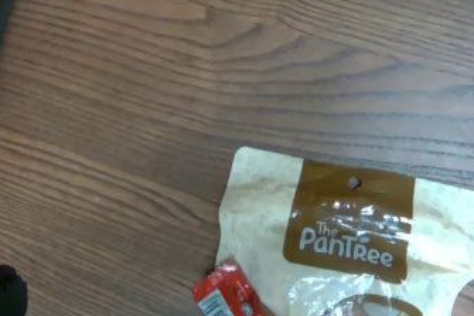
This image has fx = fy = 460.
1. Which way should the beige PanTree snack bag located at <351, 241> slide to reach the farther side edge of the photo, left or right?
Left.
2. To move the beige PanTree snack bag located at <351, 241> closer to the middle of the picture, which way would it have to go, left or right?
Left.
